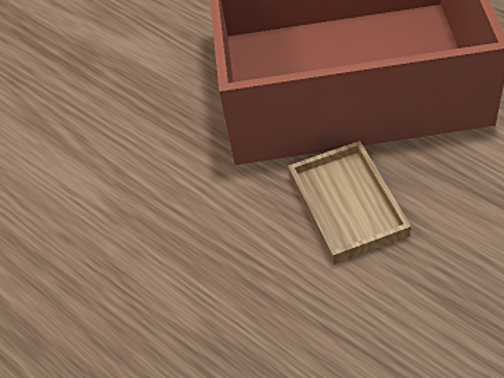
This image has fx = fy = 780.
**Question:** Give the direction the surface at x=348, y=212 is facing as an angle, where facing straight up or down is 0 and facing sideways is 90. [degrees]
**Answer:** 0

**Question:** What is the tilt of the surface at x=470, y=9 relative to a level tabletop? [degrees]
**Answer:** 90

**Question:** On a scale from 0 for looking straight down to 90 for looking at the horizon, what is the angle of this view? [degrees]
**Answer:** 38

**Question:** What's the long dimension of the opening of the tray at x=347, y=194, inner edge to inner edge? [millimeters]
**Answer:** 74

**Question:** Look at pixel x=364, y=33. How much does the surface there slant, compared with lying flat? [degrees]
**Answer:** 0

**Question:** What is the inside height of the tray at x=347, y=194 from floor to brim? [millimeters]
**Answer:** 8

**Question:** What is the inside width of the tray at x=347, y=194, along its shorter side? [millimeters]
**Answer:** 48

